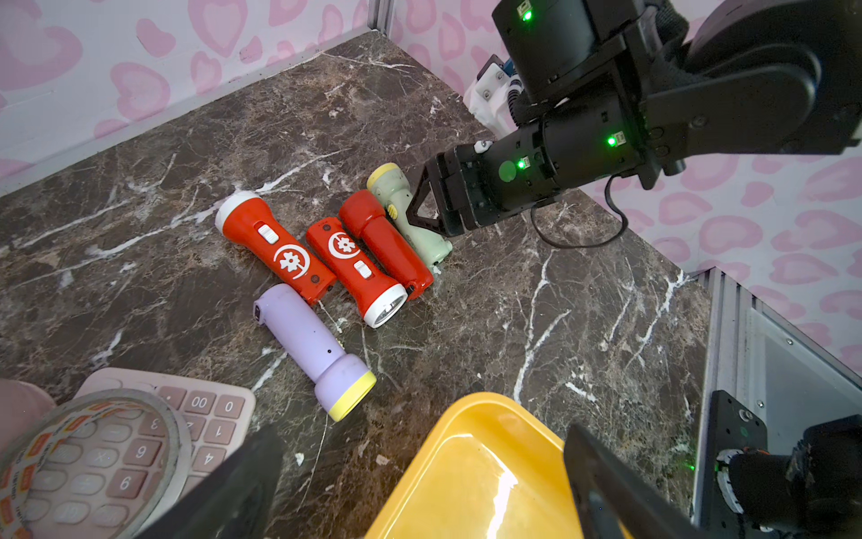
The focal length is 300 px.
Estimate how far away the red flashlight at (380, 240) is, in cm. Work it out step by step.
True size ≈ 12.1 cm
Opposite edges: (349, 197), (421, 294)
Apparent size = √((421 - 349)² + (294 - 197)²) = 121 px
Distance = focal length × true size / apparent size = 300 × 12.1 / 121 = 30.0 cm
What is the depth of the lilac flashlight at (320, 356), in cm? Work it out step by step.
True size ≈ 11.9 cm
Opposite edges: (266, 290), (358, 403)
Apparent size = √((358 - 266)² + (403 - 290)²) = 146 px
Distance = focal length × true size / apparent size = 300 × 11.9 / 146 = 24.5 cm
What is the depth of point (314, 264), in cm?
28.9
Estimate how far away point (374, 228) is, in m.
0.318
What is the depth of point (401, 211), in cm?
33.3
